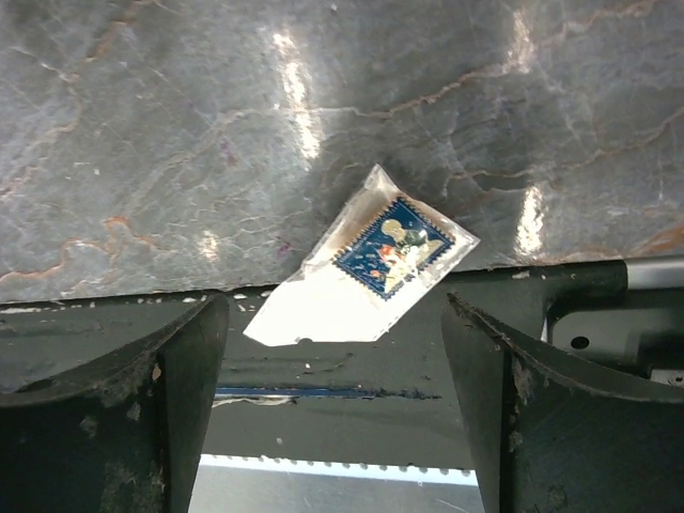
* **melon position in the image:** Not in the image
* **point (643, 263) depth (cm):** 14
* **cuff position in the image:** Not in this picture
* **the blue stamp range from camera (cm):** 16
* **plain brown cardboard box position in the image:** No plain brown cardboard box in view
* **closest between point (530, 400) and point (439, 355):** point (530, 400)
